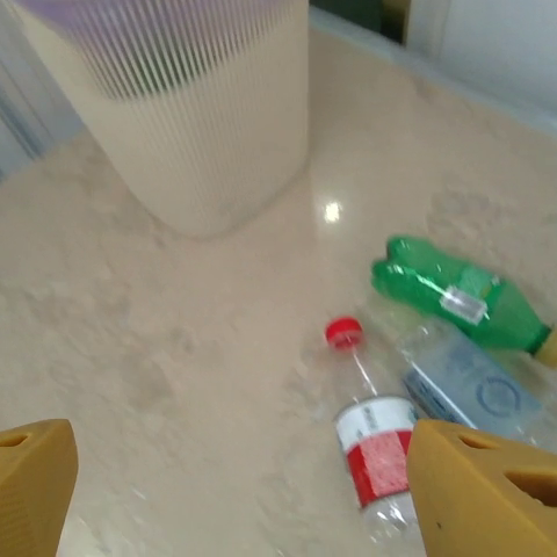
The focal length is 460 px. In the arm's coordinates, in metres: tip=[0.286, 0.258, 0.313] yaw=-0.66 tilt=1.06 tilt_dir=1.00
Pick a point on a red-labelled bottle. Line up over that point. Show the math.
Red-labelled bottle: at (375, 447)
Going straight down, the gripper lands at: (305, 539)
Error right in the image ~ 0.054 m
Error up in the image ~ 0.049 m
Image right, in the arm's axes = (cos(yaw), sin(yaw)) = (cos(-0.66), sin(-0.66)) = (0.790, -0.613)
Image up, in the arm's axes = (-sin(yaw), cos(yaw)) = (0.613, 0.790)
Move = error right * image right + error up * image up = 0.054 * (0.790, -0.613) + 0.049 * (0.613, 0.790) = (0.073, 0.006) m
New position = tip + move = (0.286, 0.258) + (0.073, 0.006) = (0.359, 0.264) m
Length of the move = sqrt(0.073**2 + 0.006**2) = 0.073 m
Lined up to begin with (within 0.02 m)? 0.073 >= 0.02, so no
